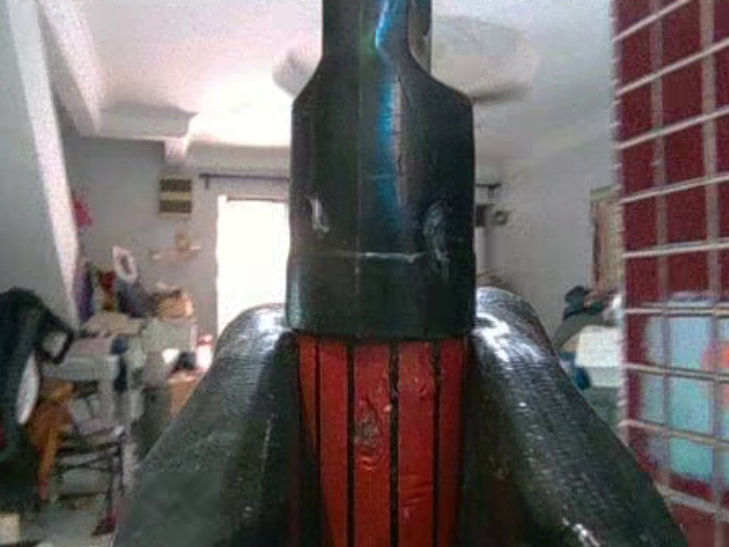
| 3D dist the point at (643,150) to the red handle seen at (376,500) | 592 mm |
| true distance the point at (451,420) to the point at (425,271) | 17 mm |
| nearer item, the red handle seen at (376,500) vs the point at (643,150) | the red handle seen at (376,500) |
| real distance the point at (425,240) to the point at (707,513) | 539 mm |
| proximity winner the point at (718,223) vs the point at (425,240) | the point at (425,240) |
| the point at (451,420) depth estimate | 73 mm |
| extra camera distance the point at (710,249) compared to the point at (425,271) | 452 mm |
